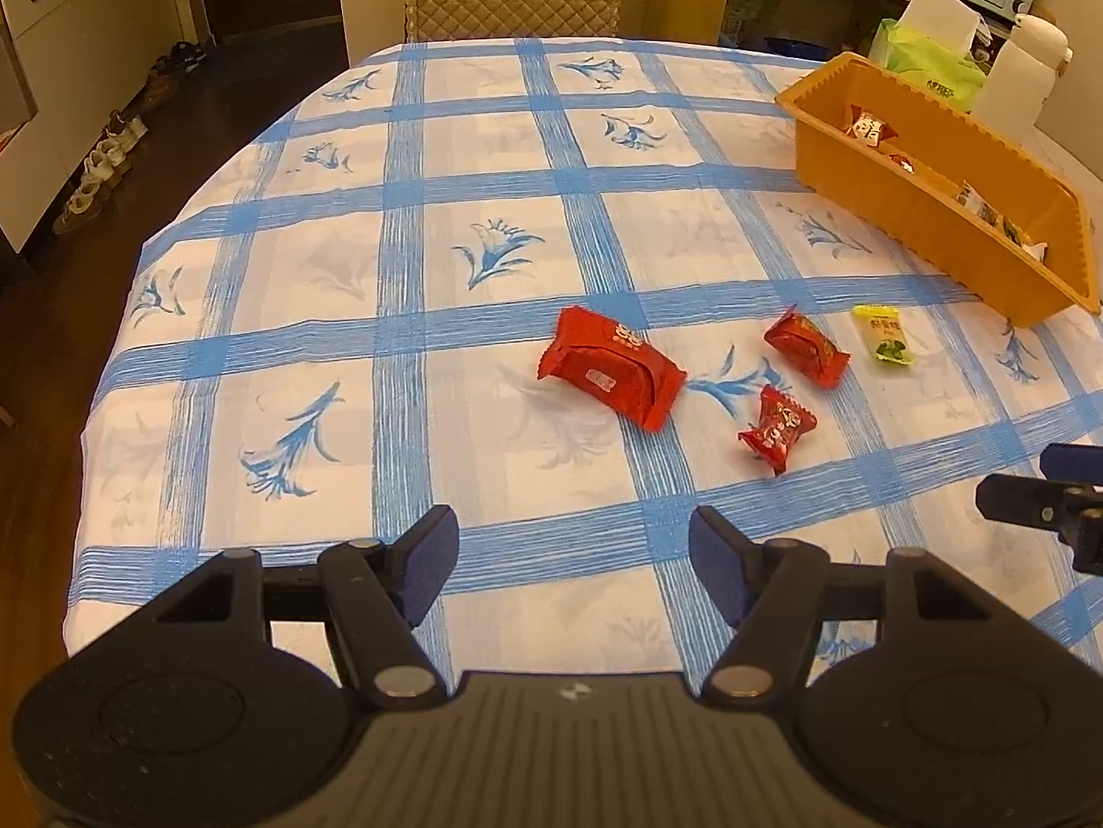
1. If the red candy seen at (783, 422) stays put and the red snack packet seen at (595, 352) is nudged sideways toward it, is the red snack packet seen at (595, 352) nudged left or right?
Right
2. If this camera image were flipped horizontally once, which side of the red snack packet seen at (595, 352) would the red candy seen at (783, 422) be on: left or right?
Left
